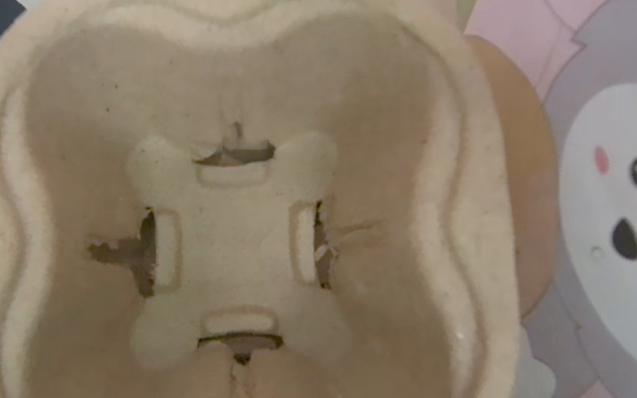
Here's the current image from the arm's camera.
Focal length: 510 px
> Is the spot at (547, 324) nearer than 0.07 metres to the camera or not?
no
> Give the depth of the spot at (487, 354) relative to the camera. Answer in metres. A rough figure will do.
Looks like 0.09 metres.
> please estimate depth for the spot at (499, 72)
Answer in metres. A rough figure will do.
Maybe 0.13 metres.
